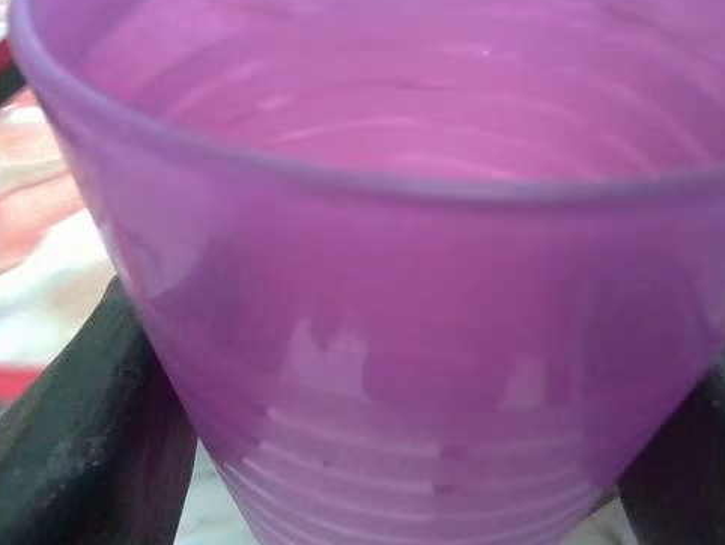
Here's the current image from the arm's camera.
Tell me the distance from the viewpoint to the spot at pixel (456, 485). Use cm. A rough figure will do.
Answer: 6 cm
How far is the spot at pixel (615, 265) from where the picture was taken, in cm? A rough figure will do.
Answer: 5 cm
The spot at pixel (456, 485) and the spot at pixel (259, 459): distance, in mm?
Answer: 21 mm
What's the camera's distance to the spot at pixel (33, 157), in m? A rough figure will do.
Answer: 0.26 m
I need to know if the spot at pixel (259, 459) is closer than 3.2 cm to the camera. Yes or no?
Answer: No
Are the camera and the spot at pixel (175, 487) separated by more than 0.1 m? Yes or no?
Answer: No
